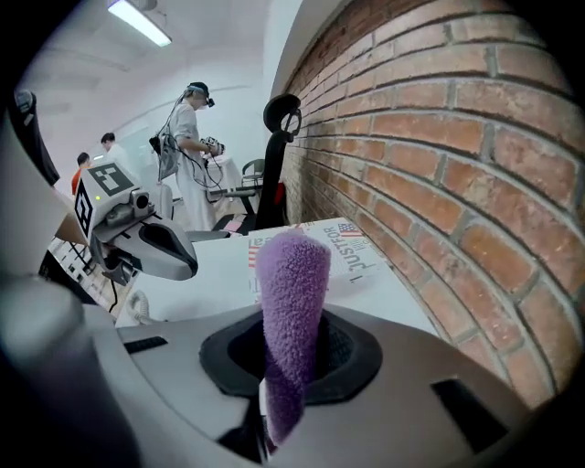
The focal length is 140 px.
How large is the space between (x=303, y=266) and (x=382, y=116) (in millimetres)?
349

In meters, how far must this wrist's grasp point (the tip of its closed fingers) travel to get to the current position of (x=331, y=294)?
0.149

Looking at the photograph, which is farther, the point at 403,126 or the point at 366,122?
the point at 366,122

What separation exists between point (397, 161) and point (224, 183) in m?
3.145

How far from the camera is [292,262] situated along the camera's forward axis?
0.067 m

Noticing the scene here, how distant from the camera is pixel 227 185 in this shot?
2732mm

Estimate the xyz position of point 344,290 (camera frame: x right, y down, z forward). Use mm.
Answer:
(91, 104, 231)

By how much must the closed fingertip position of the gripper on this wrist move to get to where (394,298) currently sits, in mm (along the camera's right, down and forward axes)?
(191, 67, 99)

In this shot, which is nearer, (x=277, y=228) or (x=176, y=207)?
(x=277, y=228)

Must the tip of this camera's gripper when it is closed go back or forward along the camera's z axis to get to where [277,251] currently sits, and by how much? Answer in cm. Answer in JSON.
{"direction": "back", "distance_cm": 3.6}

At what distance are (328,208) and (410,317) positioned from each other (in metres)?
0.453

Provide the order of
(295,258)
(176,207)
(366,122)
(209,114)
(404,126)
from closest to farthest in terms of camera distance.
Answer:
(295,258)
(404,126)
(366,122)
(209,114)
(176,207)

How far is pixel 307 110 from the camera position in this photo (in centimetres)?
58.7

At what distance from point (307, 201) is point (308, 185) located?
10.3 centimetres

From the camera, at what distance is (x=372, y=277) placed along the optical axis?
0.247 metres

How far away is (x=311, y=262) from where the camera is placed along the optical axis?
70 millimetres

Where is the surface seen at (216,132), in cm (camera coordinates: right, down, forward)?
(-152.9, -197.2, 216.9)

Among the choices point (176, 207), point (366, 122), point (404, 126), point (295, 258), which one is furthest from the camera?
point (176, 207)

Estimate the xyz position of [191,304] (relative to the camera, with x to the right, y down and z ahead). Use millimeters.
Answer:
(-185, 131, 201)

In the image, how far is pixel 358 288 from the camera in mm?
231

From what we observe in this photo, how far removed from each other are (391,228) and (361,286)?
138 mm

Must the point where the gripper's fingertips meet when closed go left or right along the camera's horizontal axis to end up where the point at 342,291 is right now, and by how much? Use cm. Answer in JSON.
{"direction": "right", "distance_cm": 9.4}

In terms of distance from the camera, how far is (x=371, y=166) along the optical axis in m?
0.284

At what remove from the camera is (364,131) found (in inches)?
10.81

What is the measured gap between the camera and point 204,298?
214 millimetres

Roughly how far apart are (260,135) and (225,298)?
3047 mm
